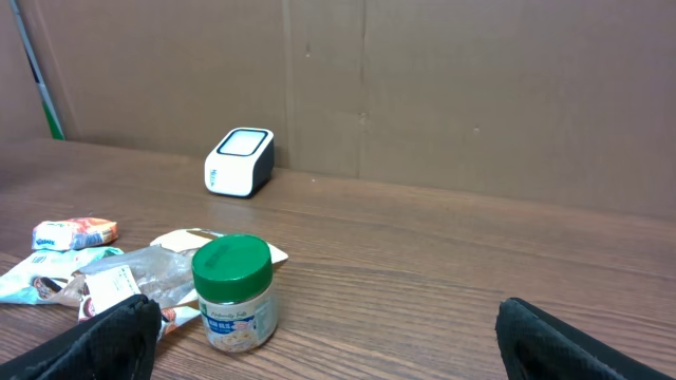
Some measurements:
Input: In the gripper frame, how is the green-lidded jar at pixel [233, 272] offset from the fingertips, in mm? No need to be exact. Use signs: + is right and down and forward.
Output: [-82, 104, 149]
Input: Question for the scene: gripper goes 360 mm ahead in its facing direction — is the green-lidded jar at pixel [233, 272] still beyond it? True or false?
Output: false
